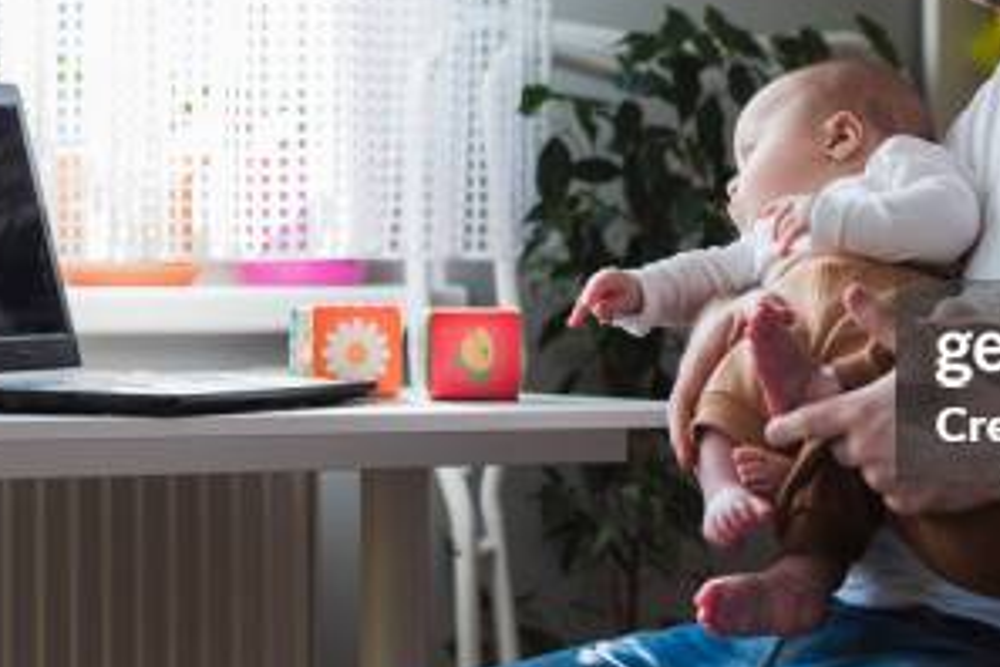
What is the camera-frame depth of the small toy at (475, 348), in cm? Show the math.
Opposite edges: (425, 354), (524, 354)
Actual span across the line of sight ≈ 8.2 cm
Span in the image = 524 - 425 = 99 px
Focal length ≈ 3090 px
Distance = focal length × actual span / span in the image = 3090 × 8.2 / 99 = 255.9 cm
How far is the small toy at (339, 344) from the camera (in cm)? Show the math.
Opposite edges: (288, 347), (405, 347)
Actual span across the line of sight ≈ 9.9 cm
Span in the image = 405 - 288 = 117 px
Distance = focal length × actual span / span in the image = 3090 × 9.9 / 117 = 261.5 cm
